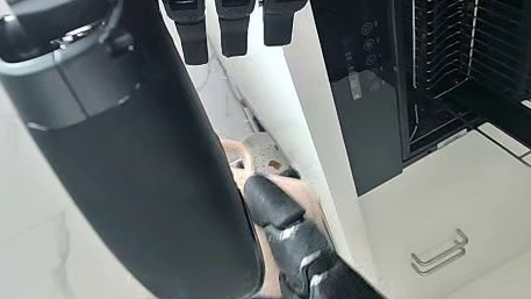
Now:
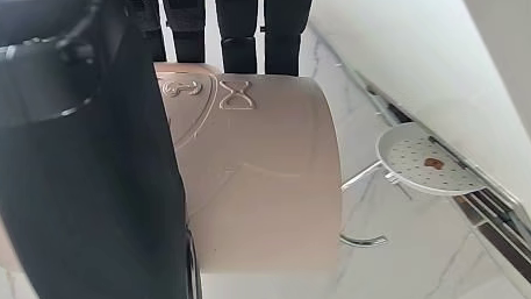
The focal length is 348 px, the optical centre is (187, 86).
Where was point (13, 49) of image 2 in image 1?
moved
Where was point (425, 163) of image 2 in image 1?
[269, 164]
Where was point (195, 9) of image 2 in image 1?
on the gripper
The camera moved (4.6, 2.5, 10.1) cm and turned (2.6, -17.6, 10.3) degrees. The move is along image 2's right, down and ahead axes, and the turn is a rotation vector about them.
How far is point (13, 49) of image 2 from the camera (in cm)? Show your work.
Match in image 1: it moved, so can't triangulate
Estimated depth ≈ 5.7 cm
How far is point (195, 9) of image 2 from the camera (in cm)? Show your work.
Match in image 1: it moves with the camera, so can't triangulate
Estimated depth ≈ 13.2 cm
